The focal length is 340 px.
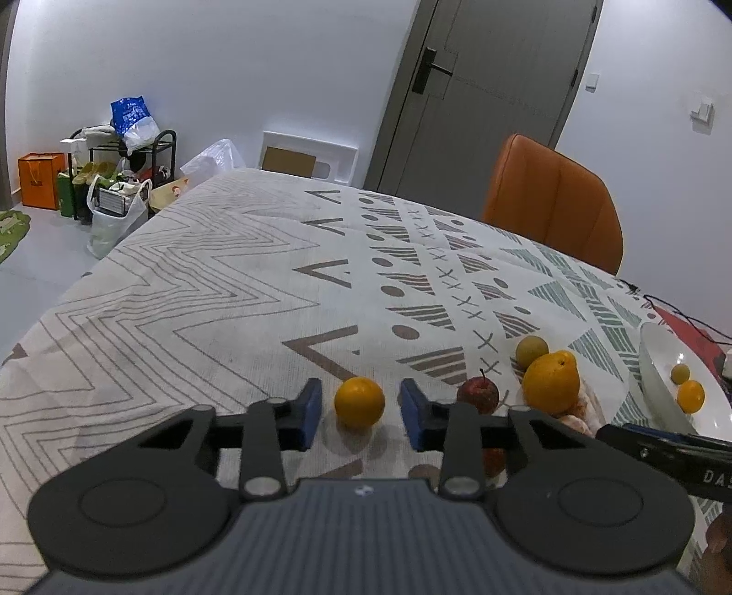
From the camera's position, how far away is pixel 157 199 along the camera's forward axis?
1298 millimetres

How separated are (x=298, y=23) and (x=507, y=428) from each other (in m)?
1.70

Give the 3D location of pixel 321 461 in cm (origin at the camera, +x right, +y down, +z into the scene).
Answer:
(-1.9, 7.1, 14.3)

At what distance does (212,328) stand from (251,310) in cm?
2.9

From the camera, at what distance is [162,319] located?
17.6cm

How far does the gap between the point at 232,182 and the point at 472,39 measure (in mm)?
1507

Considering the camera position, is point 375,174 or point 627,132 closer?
point 627,132

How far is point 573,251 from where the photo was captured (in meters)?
0.77

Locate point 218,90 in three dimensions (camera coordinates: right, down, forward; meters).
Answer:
(-0.696, -1.033, 1.292)

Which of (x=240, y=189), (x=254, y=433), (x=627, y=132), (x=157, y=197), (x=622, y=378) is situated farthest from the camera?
(x=157, y=197)

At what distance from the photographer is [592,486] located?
0.05 m

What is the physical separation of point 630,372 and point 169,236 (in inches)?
18.12

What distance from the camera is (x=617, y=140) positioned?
39.96 inches

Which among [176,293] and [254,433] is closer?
[254,433]

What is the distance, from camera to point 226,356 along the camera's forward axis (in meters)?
0.17

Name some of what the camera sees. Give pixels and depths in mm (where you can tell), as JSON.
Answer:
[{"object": "red apple", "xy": [477, 396]}, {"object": "orange chair", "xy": [554, 201], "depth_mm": 723}, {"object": "small orange", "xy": [359, 402], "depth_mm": 152}, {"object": "rack", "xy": [155, 148], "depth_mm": 1251}, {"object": "plate", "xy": [659, 389]}, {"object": "greenish fruit", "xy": [531, 350], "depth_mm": 224}]

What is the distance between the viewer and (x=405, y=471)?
0.15 metres

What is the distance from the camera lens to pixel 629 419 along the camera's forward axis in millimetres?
211
